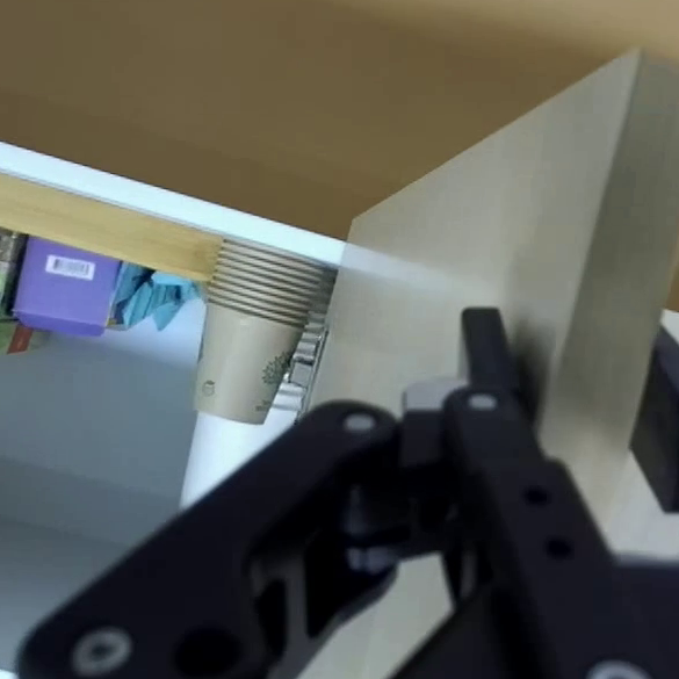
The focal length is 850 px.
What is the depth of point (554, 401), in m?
0.140
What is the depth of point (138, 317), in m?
0.665
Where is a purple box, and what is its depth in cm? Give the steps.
Location: (69, 275)
Endpoints: (18, 279), (111, 299)
Span in the image = sqrt((111 - 18)**2 + (299 - 279)**2) = 95 px
Actual span ~ 7.0 cm
Depth = focal length * actual span / span in the image = 850 * 7.0 / 95 = 62.6 cm
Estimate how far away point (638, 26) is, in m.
0.907
